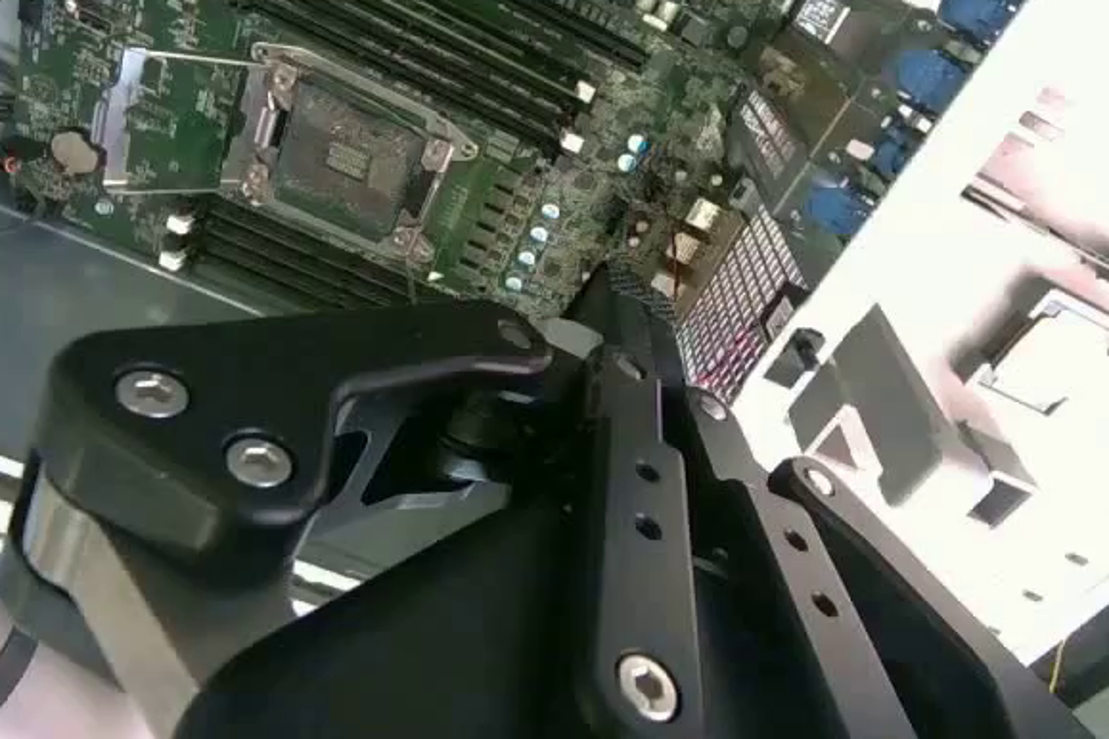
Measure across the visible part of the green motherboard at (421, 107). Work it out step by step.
Real span ≈ 31.9 cm
Endpoints: (18, 107), (732, 107)
Apparent span = 732 - 18 = 714 px
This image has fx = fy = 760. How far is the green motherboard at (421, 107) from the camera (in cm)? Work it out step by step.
Distance from the camera = focal length · real span / apparent span = 760 · 31.9 / 714 = 34.0 cm
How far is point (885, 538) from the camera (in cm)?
11.2
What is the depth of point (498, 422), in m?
0.113
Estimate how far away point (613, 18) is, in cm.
30.9
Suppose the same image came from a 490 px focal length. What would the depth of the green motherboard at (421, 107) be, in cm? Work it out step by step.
Distance from the camera = focal length · real span / apparent span = 490 · 31.9 / 714 = 21.9 cm
